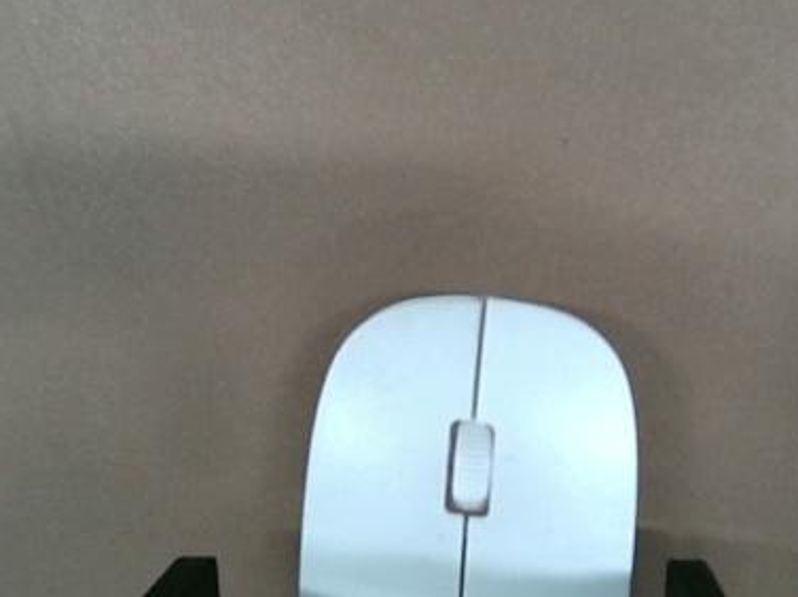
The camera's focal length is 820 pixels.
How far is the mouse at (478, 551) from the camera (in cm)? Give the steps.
Actual size ≈ 5.4 cm
Endpoints: (301, 545), (631, 557)
Apparent size = √((631 − 301)² + (557 − 545)²) = 330 px
Depth = focal length × actual size / apparent size = 820 × 5.4 / 330 = 13.4 cm
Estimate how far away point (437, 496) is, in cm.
13.3
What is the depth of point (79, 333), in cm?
15.7
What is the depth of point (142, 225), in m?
0.153
